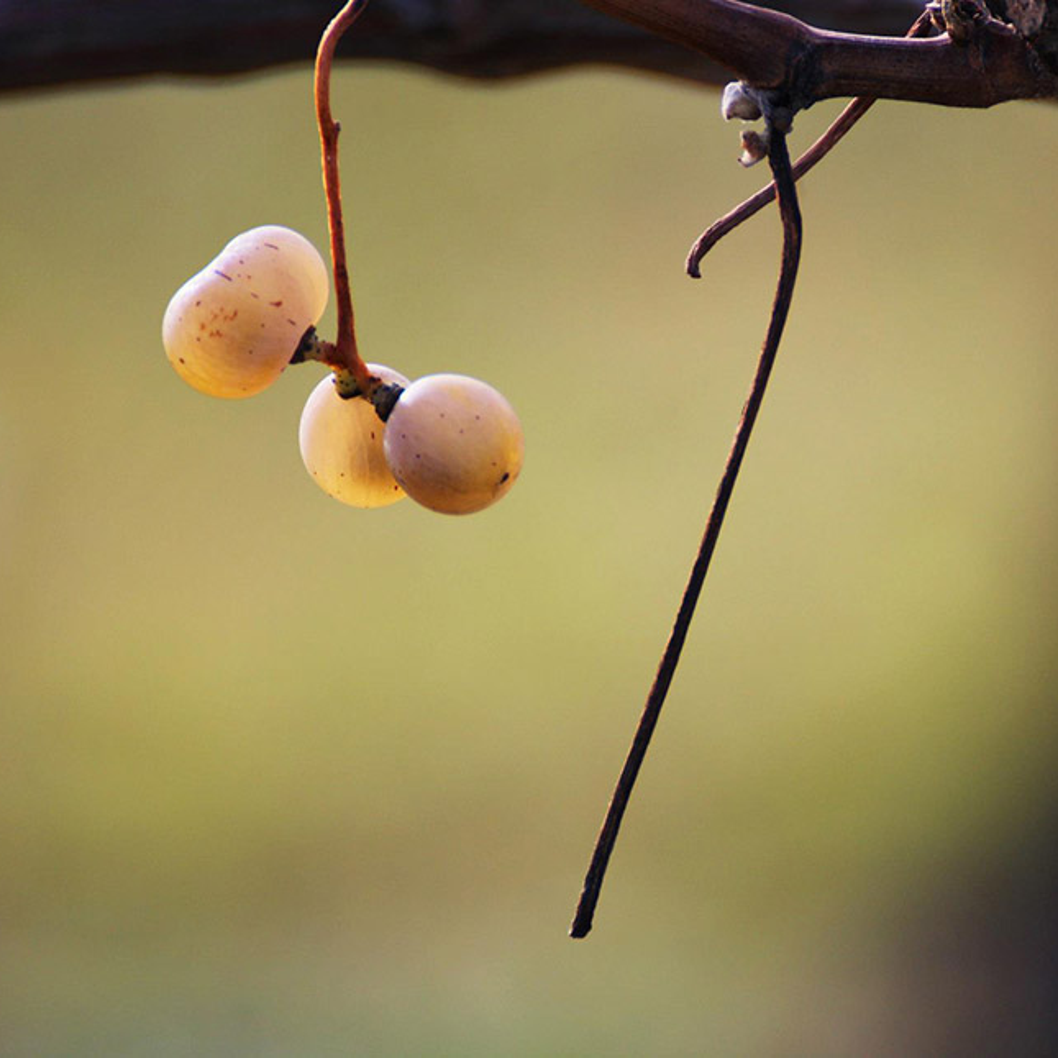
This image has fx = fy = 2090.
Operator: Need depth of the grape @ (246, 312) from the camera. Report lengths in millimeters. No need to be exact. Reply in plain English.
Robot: 182 millimetres from the camera.
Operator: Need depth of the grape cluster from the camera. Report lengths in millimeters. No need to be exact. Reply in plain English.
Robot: 194 millimetres from the camera.
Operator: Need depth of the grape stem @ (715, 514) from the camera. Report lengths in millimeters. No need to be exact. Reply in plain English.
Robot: 173 millimetres from the camera.
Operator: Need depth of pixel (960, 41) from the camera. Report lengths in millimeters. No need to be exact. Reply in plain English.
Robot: 183 millimetres from the camera.
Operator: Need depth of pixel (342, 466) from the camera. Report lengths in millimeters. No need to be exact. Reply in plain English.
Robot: 195 millimetres from the camera.
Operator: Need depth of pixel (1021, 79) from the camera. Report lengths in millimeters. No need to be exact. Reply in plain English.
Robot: 185 millimetres from the camera.
